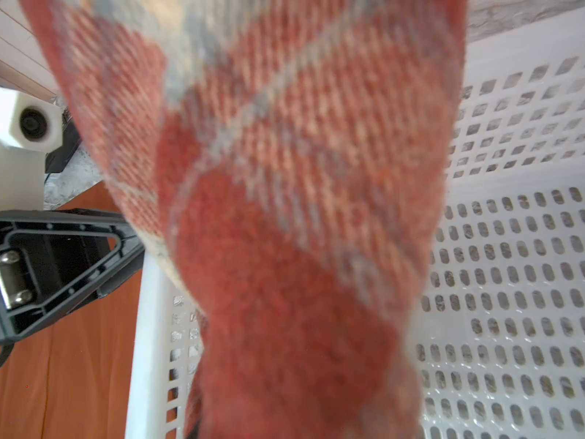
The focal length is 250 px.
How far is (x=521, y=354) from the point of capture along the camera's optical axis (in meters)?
0.176

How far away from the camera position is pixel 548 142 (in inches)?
6.52

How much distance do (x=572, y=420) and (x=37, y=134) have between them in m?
0.365

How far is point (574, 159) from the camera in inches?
6.99

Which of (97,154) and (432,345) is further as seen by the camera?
(432,345)

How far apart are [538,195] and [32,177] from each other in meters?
0.344

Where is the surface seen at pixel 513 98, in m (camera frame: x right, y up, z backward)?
(0.119, 0.061, -0.136)

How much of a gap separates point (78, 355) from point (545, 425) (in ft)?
1.642

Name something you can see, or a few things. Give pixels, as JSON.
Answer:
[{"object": "cloth", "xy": [286, 190]}]

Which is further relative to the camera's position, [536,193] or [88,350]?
[88,350]

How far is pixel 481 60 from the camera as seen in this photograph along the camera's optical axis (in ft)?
0.397

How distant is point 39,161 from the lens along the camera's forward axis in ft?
0.477

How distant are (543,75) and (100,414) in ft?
1.636

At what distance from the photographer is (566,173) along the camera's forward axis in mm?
184

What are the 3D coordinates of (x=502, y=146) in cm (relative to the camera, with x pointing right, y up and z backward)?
(14.1, 4.6, -17.0)

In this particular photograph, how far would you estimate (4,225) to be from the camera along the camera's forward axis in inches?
5.01

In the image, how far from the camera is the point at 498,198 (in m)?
0.199

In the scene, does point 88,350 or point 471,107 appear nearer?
point 471,107
